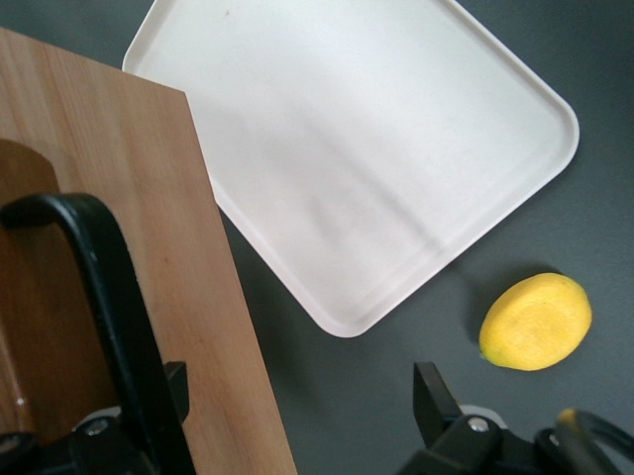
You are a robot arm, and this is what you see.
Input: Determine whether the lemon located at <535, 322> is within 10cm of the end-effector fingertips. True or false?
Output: false
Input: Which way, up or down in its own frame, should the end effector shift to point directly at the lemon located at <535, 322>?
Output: It's down.
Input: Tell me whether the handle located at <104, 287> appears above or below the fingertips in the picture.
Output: The handle located at <104, 287> appears above the fingertips in the picture.
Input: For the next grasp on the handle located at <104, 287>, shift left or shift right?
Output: Left, as far as I can tell.
